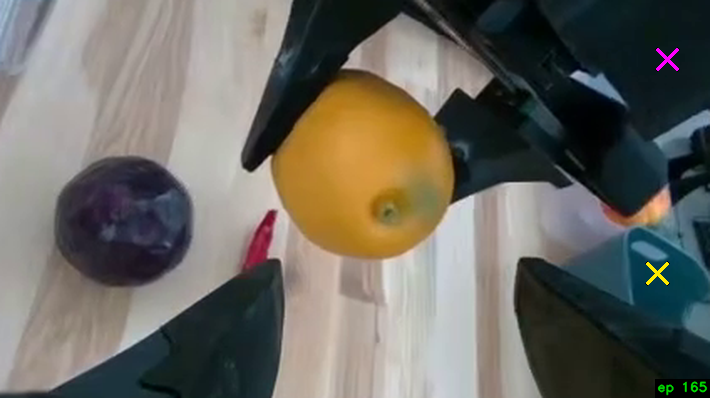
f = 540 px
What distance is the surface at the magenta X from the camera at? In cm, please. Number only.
12.0
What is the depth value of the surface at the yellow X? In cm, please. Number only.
53.4
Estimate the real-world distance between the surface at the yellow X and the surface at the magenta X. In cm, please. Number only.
48.4
